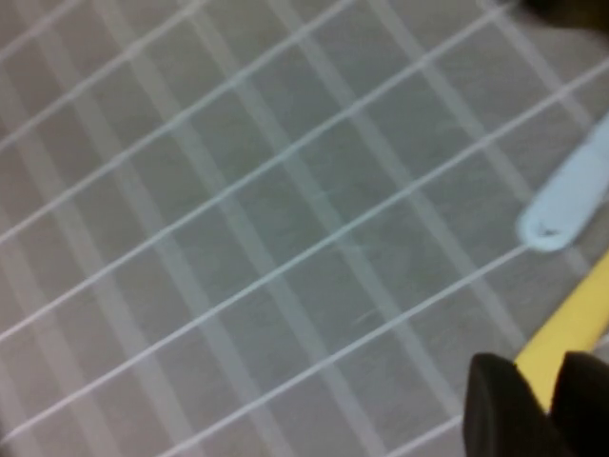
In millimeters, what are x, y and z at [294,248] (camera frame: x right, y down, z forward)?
(-4, 4, 279)

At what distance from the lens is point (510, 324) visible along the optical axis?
0.829 feet

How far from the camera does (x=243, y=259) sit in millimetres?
284

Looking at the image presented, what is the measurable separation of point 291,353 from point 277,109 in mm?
121

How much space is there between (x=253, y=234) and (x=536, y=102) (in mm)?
143

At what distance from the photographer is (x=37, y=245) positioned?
31.0 cm

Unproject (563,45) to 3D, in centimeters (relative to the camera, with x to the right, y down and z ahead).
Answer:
(11.6, -8.7, 26.0)

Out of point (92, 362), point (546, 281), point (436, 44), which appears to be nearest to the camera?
point (546, 281)

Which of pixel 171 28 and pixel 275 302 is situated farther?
pixel 171 28

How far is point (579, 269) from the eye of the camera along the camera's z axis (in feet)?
0.819

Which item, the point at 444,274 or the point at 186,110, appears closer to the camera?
the point at 444,274

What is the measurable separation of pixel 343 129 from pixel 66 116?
0.155 meters

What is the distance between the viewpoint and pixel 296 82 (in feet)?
0.942

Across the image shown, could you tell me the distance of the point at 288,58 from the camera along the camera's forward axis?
28.9 cm

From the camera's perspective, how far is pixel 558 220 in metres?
0.252

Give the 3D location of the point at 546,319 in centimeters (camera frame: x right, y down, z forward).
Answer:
(10.5, 3.4, 25.0)

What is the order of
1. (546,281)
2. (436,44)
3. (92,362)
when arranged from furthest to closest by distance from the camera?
(92,362) > (436,44) > (546,281)

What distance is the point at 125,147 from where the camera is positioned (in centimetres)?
30.6

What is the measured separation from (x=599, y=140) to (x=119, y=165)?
23.1cm

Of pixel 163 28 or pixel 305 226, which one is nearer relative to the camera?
pixel 305 226

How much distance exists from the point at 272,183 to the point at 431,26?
0.346 ft

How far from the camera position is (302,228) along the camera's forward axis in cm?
28.0

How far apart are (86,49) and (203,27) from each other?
0.071 meters
